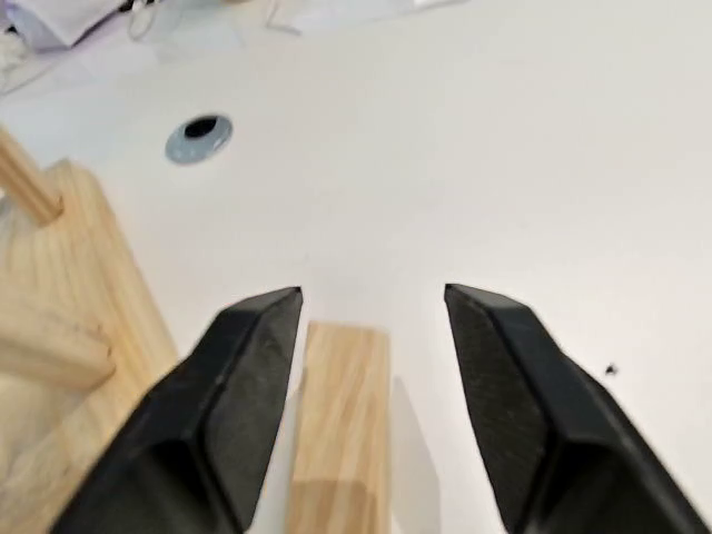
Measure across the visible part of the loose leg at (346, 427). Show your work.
True size ≈ 3.5 cm
Endpoints: (295, 427), (389, 427)
Size in pixels = 389 − 295 = 94 px
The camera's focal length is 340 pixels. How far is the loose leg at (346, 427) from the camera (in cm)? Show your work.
Distance from the camera = focal length × true size ÷ size in pixels = 340 × 3.5 ÷ 94 = 12.7 cm
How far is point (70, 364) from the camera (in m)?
0.14
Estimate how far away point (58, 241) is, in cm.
21.3
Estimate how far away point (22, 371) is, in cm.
13.0
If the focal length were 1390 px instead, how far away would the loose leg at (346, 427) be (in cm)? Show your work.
Distance from the camera = focal length × true size ÷ size in pixels = 1390 × 3.5 ÷ 94 = 51.8 cm
